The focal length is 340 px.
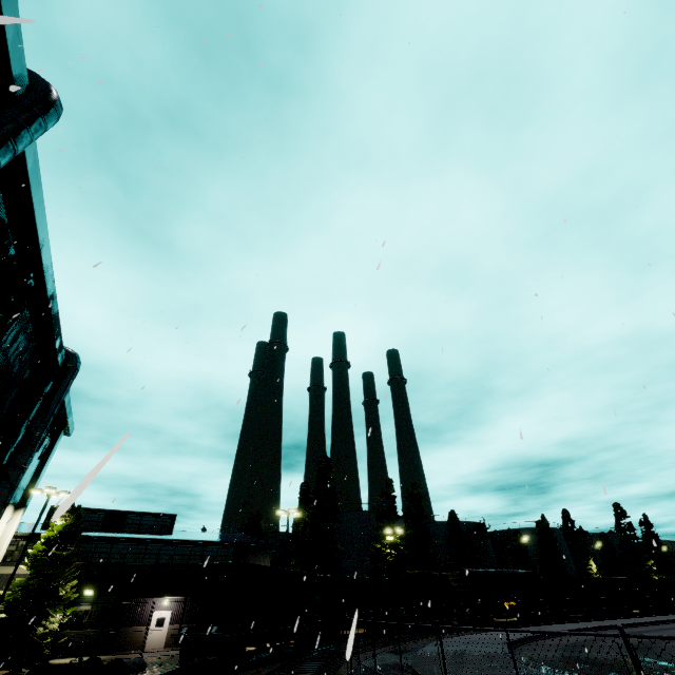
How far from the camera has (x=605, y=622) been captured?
36438mm

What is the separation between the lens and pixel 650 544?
76.1m

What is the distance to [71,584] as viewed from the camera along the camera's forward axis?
24609 millimetres

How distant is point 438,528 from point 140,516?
48.1m

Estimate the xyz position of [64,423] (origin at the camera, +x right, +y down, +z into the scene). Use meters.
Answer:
(-22.83, 7.20, 28.27)

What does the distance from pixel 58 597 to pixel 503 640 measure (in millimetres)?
31363

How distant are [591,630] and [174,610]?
38.3m

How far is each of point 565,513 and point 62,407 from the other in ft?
321

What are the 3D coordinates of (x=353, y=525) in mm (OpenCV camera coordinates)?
(2375, 27350, 49031)

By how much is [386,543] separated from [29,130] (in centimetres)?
4917

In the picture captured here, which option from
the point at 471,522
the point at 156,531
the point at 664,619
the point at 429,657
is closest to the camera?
the point at 429,657

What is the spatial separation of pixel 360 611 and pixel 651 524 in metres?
87.8

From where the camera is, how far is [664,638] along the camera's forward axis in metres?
3.76

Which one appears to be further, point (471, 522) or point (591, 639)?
point (471, 522)

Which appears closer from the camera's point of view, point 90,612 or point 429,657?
point 429,657

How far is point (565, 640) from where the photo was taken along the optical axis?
2598cm

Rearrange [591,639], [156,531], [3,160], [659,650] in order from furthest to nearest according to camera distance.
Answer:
[156,531] > [591,639] > [659,650] > [3,160]

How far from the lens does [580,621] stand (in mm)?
40281

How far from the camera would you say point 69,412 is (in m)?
27.4

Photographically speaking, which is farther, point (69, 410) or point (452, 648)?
point (69, 410)

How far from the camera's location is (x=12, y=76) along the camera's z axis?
32.9 feet

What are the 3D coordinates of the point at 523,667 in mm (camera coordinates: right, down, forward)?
(8144, 14420, 14766)

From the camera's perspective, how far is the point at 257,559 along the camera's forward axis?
33938 mm
